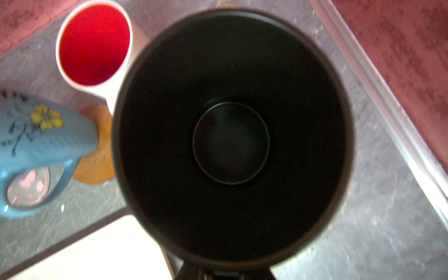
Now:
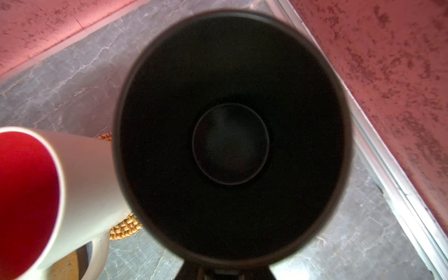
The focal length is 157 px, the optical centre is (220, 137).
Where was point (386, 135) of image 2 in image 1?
[369, 48]
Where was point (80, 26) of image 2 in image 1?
out of view
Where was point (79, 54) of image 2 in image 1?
out of view
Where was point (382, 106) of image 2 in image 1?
[365, 20]
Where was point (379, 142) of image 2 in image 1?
[364, 57]
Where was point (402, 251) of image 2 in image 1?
[367, 120]
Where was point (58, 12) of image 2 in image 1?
out of view
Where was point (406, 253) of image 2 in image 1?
[369, 120]
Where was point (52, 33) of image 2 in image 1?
out of view
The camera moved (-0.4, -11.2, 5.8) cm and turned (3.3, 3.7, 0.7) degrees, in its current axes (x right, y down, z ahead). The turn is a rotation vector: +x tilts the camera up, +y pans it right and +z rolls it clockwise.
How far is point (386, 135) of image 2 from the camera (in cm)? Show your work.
Match in image 1: (369, 48)
Lens distortion: small, but non-square pixels can throw off triangulation
Depth by eye ~ 20.2 cm
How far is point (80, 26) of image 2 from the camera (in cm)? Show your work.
Match in image 1: out of view, so can't triangulate
Depth by eye ~ 22.3 cm
